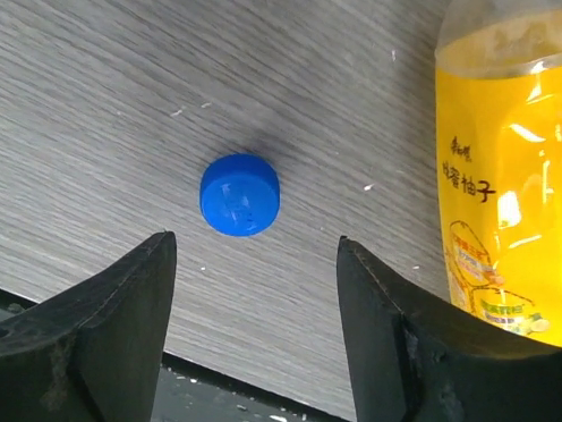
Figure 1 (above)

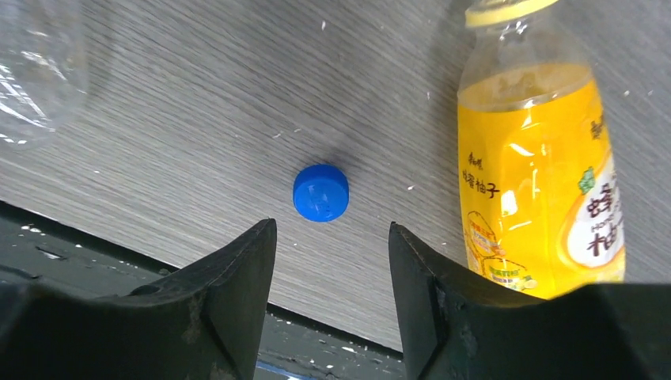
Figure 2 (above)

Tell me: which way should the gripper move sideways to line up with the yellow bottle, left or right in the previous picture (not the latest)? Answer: Right
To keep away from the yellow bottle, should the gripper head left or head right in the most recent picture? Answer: Left
